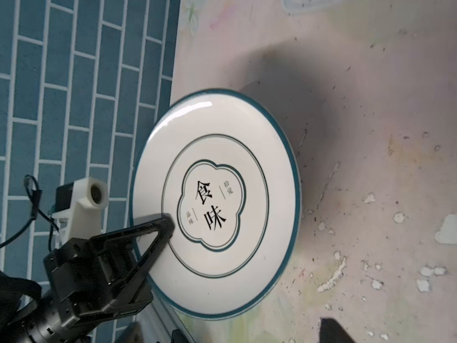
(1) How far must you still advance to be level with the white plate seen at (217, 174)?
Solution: 16.3 centimeters
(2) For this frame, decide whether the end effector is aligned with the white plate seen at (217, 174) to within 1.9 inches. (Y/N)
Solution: Y
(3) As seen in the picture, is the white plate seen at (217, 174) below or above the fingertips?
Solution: above
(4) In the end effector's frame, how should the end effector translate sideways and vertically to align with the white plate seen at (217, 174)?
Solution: left 0.9 centimeters, then down 2.9 centimeters
